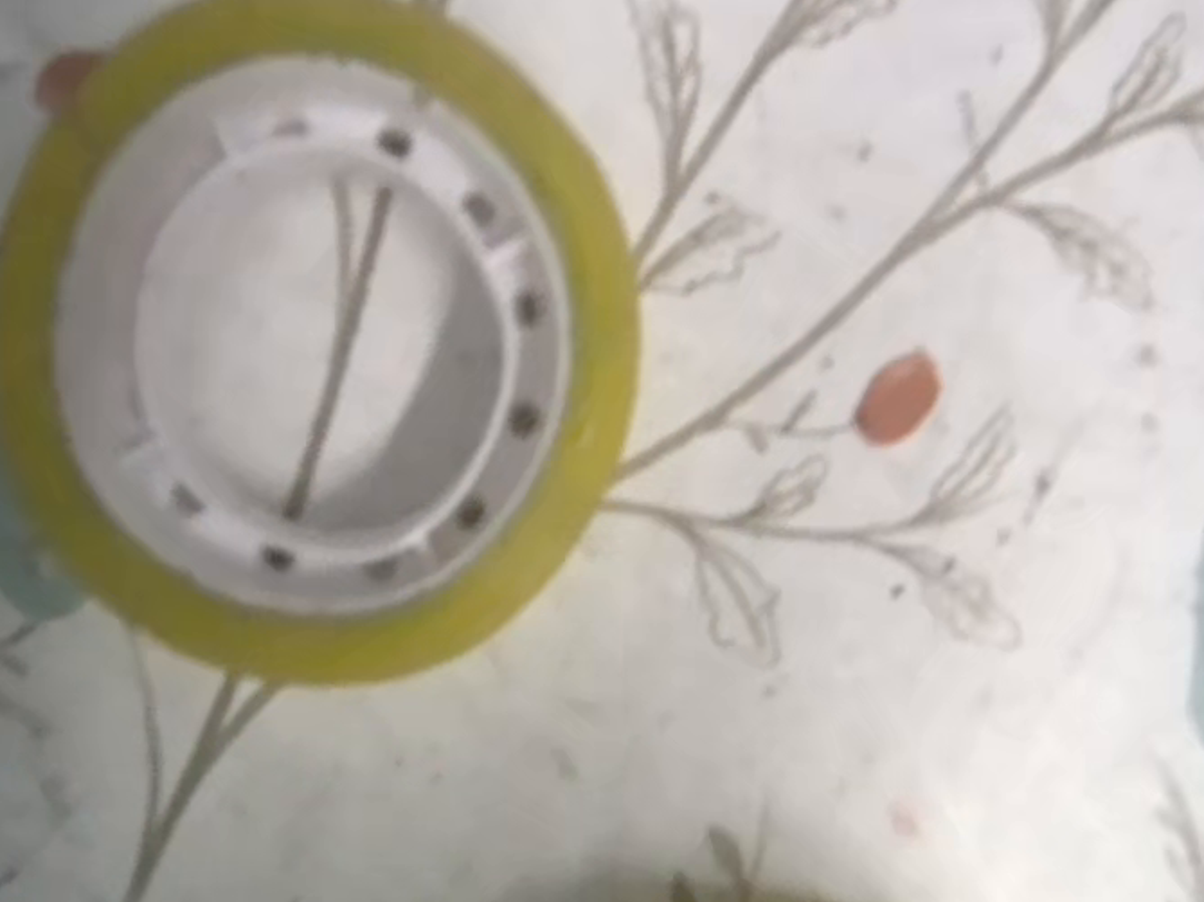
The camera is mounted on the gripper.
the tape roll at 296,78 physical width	5.2cm
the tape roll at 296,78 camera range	9.7cm
